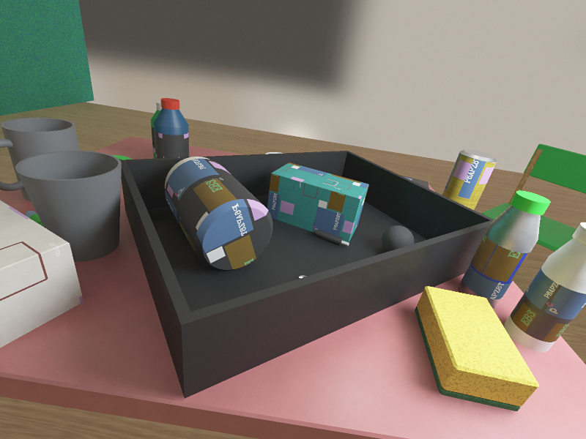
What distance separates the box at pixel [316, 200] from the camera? 16.7 inches
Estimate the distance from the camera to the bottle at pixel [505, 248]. 12.7 inches
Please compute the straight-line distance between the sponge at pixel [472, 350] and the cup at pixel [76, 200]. 14.8 inches
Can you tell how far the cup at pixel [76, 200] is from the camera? 11.3 inches
